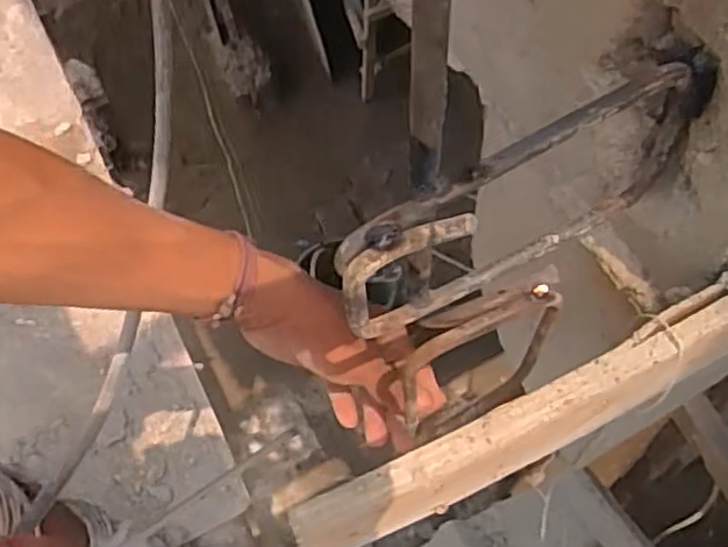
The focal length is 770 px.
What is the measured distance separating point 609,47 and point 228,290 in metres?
0.231

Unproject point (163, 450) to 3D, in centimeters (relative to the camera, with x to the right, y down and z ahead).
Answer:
(-29.4, 26.0, 113.3)

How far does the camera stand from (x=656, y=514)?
1.891m

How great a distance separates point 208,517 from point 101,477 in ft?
0.545

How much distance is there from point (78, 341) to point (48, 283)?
935mm

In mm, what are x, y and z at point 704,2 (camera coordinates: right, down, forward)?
(109, -87, 247)

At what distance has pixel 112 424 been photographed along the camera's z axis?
3.790 ft

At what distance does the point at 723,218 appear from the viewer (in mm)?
293

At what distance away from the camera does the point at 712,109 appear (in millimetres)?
276

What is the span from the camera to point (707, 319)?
297 millimetres

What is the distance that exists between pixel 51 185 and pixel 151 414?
884 mm

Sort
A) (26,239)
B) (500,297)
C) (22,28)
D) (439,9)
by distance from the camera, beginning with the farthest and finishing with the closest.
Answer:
(22,28), (500,297), (26,239), (439,9)

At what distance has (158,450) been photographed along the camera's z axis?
3.716 ft

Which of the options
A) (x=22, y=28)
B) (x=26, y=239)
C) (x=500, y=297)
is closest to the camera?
(x=26, y=239)

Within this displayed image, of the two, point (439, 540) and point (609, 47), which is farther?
point (439, 540)

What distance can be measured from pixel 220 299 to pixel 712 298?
249 millimetres

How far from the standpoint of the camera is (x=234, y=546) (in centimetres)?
107.3

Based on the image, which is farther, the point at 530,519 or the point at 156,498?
the point at 530,519

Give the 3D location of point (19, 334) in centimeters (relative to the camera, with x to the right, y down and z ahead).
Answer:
(-55.4, 9.8, 124.2)

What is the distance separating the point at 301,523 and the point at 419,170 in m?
0.127

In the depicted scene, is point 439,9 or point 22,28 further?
point 22,28

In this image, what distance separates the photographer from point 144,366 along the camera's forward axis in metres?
1.206

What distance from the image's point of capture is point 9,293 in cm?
35.2
